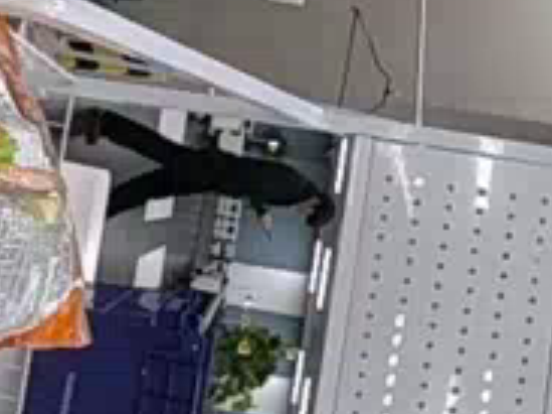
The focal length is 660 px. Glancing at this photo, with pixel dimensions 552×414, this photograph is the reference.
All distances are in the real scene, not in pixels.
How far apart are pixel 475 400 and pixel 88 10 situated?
0.432 m

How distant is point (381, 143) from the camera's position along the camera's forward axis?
0.560m

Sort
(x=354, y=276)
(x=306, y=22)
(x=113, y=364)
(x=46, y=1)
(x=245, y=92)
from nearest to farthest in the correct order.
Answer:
(x=46, y=1)
(x=245, y=92)
(x=354, y=276)
(x=113, y=364)
(x=306, y=22)

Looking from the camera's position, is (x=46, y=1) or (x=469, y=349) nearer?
(x=46, y=1)

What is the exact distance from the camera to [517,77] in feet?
7.287

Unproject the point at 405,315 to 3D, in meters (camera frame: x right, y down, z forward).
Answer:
(0.103, 0.088, 0.559)

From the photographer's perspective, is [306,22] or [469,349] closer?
[469,349]

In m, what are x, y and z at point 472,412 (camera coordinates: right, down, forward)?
(0.155, 0.164, 0.561)

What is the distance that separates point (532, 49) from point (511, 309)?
73.94 inches

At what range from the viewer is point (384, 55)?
2203mm

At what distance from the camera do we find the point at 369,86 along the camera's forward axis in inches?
86.77

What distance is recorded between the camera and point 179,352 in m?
1.164

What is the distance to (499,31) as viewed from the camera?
222.9 centimetres

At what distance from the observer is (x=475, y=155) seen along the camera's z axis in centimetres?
56.5

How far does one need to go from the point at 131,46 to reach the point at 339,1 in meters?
1.966

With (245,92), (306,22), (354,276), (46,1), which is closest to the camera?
(46,1)

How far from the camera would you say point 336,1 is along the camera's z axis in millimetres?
2206

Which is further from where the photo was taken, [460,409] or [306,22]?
[306,22]

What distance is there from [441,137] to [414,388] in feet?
0.677

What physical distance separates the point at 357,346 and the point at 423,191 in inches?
5.44

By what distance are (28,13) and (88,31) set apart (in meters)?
0.035

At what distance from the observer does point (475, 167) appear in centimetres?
56.4

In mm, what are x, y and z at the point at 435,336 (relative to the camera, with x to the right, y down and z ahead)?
(127, 105, 560)
